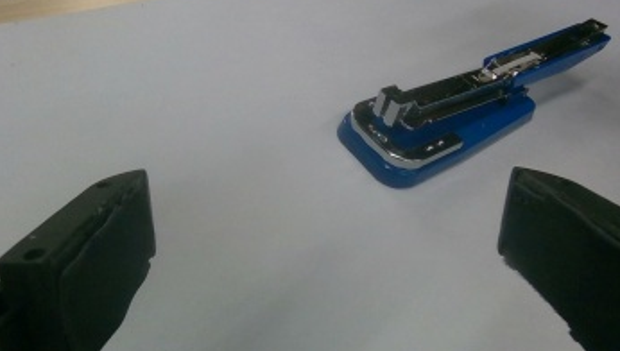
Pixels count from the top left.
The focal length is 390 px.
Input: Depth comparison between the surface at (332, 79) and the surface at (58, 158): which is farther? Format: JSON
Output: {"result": "surface at (332, 79)"}
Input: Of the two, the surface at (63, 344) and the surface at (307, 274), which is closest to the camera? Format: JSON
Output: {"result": "surface at (63, 344)"}
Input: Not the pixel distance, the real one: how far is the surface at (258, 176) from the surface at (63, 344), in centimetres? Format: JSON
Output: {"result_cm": 14.6}
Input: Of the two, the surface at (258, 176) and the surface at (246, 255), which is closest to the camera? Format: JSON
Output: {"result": "surface at (246, 255)"}
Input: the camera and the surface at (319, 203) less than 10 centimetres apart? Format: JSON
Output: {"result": false}
